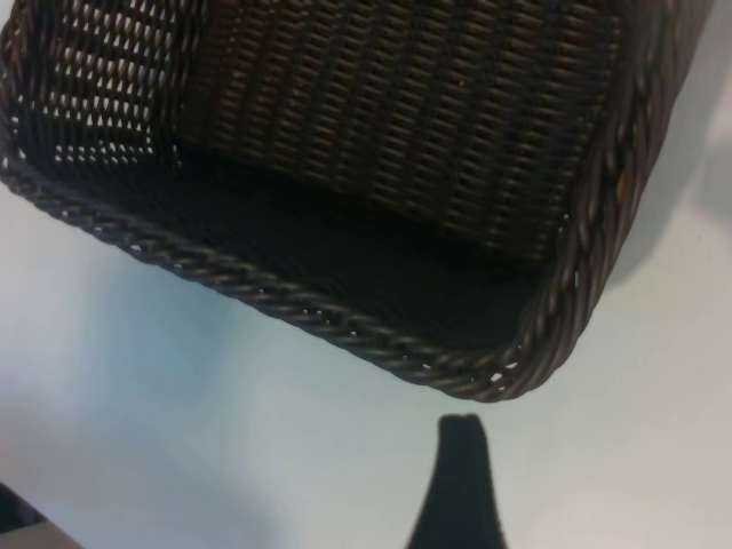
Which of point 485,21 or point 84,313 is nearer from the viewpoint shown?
point 485,21

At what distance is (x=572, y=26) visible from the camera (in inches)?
10.00

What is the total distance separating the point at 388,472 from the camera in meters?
0.29

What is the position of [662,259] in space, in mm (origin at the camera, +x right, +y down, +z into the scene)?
(122, -1, 246)

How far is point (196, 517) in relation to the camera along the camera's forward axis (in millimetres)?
331

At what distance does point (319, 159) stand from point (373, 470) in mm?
159

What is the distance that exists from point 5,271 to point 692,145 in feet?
1.41

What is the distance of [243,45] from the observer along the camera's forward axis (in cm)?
31.7

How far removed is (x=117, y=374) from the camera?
1.223 feet

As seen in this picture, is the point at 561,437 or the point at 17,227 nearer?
the point at 561,437

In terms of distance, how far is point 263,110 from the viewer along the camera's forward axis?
0.31m

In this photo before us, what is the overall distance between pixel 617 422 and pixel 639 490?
2.7cm

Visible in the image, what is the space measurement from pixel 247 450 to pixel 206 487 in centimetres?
3.4

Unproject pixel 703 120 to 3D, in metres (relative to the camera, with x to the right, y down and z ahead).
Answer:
(0.139, -0.059, 0.246)

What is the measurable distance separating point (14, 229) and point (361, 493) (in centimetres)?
31.1

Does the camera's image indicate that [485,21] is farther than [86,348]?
No

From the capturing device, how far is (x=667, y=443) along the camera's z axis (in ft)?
0.78

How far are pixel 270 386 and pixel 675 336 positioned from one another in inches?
8.00

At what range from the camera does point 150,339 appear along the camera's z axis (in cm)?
36.8

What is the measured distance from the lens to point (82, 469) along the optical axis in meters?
0.37

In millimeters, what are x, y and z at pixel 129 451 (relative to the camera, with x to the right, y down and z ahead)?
(-146, 115, 359)
